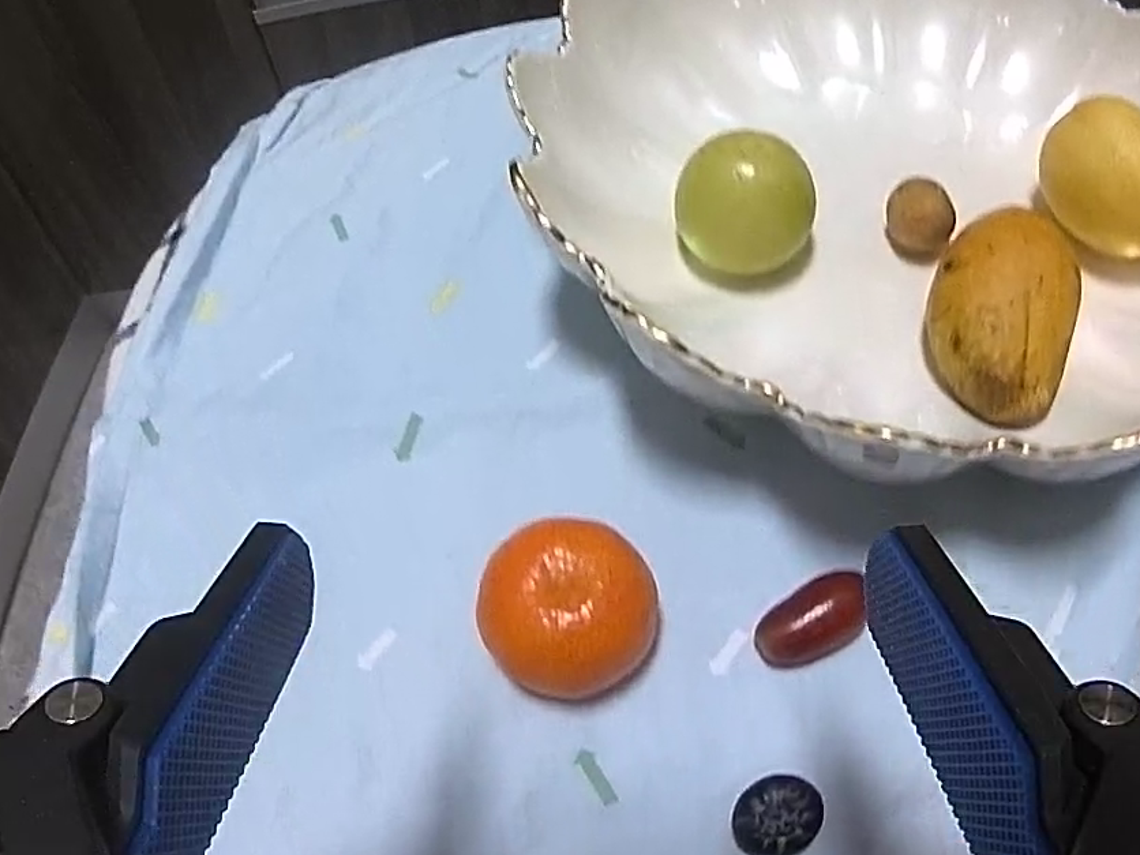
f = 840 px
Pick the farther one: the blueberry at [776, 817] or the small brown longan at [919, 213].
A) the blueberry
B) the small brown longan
B)
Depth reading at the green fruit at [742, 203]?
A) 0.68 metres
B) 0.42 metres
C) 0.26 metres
C)
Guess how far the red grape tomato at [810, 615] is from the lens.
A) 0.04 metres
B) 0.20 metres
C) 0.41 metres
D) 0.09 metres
B)
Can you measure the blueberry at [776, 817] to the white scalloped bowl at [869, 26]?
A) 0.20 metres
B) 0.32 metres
B)
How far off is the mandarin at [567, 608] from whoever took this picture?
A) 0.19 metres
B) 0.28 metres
A)
